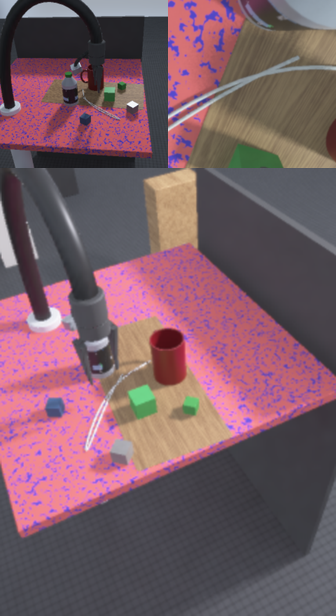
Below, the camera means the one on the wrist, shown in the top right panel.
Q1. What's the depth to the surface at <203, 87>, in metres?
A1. 0.180 m

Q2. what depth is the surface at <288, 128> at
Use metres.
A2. 0.204 m

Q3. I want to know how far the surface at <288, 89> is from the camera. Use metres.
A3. 0.192 m

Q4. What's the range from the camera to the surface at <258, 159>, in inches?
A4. 7.3 in

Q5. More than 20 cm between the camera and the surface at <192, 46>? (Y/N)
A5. N

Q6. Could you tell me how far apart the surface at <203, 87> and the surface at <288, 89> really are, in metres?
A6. 0.082 m

